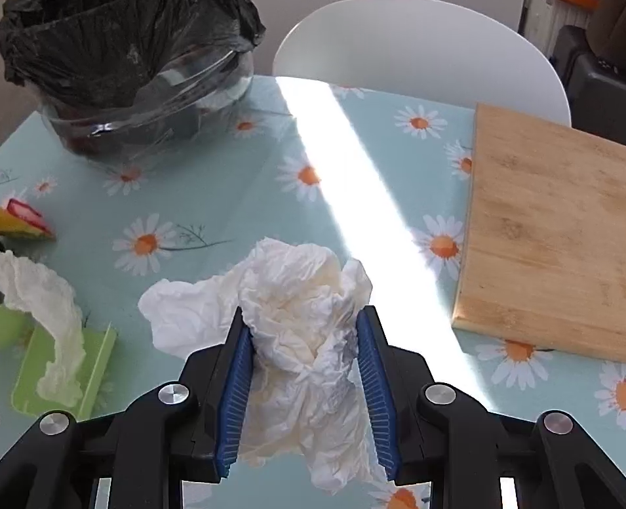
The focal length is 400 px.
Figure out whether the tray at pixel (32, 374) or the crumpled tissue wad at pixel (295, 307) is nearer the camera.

The crumpled tissue wad.

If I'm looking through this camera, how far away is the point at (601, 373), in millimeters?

235 millimeters.

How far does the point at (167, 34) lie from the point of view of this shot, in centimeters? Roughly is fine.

24 centimeters.

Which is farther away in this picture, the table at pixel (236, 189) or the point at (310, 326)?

The table at pixel (236, 189).

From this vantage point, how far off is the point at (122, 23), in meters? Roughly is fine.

0.22 meters.

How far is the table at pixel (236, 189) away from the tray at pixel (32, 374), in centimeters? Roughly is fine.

23 centimeters.

